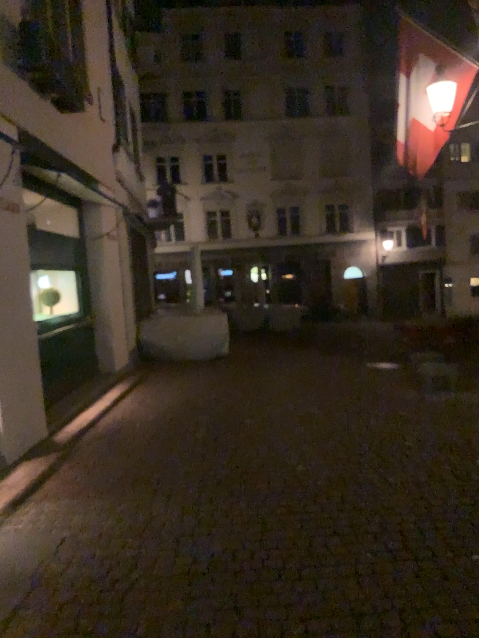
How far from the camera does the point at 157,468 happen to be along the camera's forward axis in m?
4.37

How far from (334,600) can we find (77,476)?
2397mm

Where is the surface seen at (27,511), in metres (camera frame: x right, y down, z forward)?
(-1.40, 1.33, 3.59)

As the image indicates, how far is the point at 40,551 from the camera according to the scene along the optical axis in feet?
10.0

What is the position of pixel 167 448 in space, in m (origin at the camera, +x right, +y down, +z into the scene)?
(-0.64, 1.23, 4.87)

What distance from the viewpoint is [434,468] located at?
13.6ft

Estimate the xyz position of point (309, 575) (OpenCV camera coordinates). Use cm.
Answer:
(36, 133, 271)

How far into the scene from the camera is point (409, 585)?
8.45 ft

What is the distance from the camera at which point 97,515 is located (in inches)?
138

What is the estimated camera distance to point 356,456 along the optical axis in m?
4.48

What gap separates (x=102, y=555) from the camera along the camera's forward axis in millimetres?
2992

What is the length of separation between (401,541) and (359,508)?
0.47m

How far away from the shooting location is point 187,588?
267 cm

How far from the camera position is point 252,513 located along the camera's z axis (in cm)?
348
